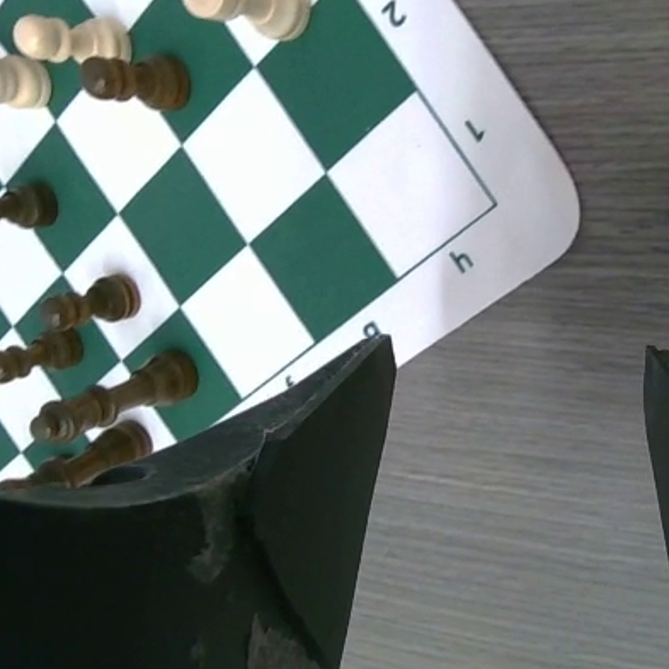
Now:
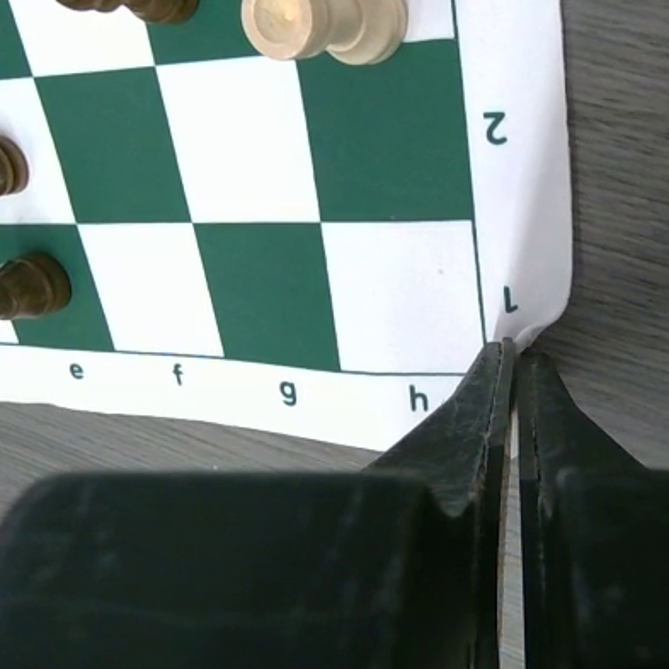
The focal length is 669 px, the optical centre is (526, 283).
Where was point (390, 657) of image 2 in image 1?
on the gripper
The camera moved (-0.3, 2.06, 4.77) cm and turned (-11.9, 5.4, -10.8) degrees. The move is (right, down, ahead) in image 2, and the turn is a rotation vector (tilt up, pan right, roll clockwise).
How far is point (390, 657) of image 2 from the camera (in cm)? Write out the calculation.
Same point in image 1: it moves with the camera, so can't triangulate
Depth ≈ 3.2 cm
